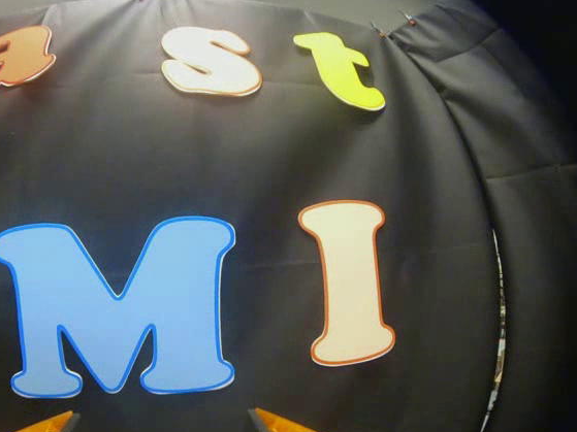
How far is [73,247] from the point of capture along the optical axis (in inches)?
14.42

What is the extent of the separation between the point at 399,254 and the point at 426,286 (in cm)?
9.2

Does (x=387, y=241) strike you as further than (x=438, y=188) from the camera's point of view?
No

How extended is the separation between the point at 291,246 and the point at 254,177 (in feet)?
0.442

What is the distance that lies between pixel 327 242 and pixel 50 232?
1.383ft

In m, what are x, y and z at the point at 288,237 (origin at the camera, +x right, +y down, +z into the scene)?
(0.000, 0.037, 0.513)

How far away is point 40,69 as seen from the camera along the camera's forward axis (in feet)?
1.424

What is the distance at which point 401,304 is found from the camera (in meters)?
0.563

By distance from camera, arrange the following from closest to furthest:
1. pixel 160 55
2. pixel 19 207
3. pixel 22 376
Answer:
pixel 22 376 < pixel 19 207 < pixel 160 55

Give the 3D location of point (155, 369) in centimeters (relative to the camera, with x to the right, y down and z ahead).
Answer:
(-16.7, 23.1, 36.5)

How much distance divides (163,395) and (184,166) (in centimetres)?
38.2

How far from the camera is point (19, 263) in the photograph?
0.324m

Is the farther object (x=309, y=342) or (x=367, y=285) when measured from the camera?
(x=367, y=285)

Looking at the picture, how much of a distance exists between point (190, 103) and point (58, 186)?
27.2cm

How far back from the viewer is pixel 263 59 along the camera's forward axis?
2.068 ft

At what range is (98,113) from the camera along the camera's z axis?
1.483 feet

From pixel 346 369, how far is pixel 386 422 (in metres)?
0.167

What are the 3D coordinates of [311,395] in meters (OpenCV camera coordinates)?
(0.057, 0.306, 0.448)

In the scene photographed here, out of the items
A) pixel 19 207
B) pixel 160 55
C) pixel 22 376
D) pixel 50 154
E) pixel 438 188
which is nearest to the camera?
pixel 22 376

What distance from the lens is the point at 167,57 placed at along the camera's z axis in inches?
21.63

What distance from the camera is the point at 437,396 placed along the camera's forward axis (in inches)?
20.74

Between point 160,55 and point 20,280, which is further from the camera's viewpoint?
point 160,55

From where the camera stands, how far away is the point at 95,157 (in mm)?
425
